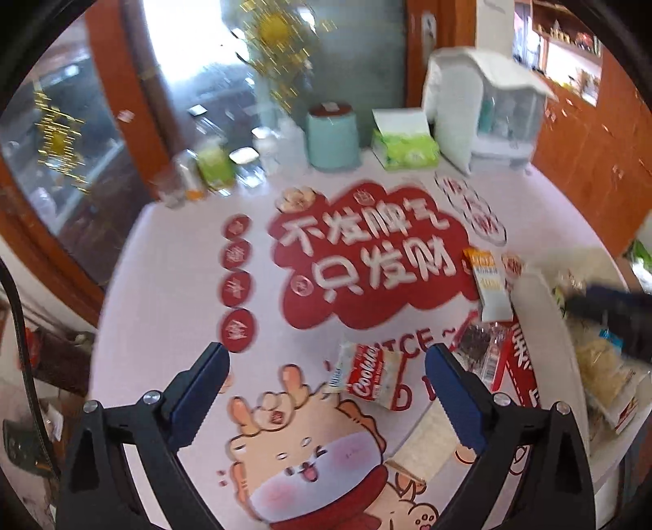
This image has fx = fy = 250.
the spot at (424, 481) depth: 171 millimeters
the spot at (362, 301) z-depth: 314 millimeters
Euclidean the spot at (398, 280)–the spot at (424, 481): 252 millimeters
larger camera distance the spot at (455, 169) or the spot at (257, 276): the spot at (455, 169)
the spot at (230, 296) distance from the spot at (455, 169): 533 millimeters
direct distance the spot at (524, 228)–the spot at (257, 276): 494 millimeters
